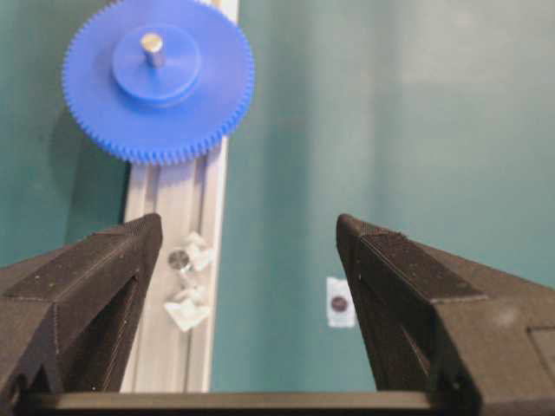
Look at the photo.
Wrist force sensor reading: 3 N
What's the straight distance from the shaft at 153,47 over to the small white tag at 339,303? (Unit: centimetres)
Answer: roughly 19.4 cm
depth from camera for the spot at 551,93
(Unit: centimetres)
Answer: It's 41.1 cm away.
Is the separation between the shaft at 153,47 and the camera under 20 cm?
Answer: no
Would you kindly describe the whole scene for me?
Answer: A blue gear with a metal pin through its centre sits over a pale rail on a greenish surface. A small white piece with a dark spot lies to the right of the rail. Two dark gripper fingers reach in from the lower corners.
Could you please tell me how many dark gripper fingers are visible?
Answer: There are two dark gripper fingers.
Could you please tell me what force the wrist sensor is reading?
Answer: The wrist force sensor is reading 3 N.
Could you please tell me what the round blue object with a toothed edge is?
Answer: A gear.
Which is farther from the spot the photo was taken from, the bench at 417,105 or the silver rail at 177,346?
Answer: The bench lies farther out.
